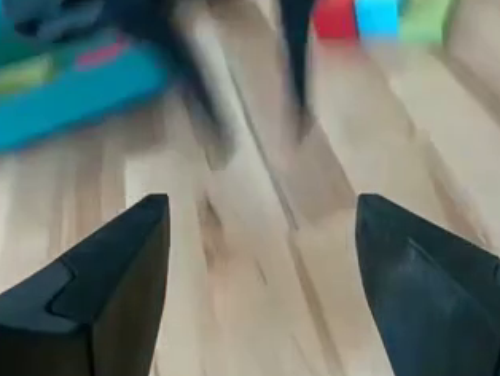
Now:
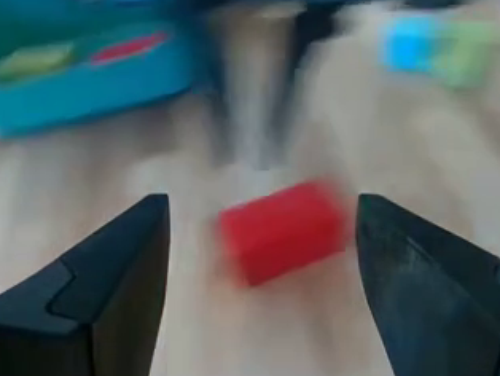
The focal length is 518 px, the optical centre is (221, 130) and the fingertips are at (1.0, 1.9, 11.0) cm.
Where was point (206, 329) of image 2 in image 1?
[207, 320]
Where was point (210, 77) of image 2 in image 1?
[186, 69]
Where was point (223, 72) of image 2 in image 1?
[199, 62]
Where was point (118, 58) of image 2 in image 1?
[94, 62]
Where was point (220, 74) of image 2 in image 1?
[196, 64]
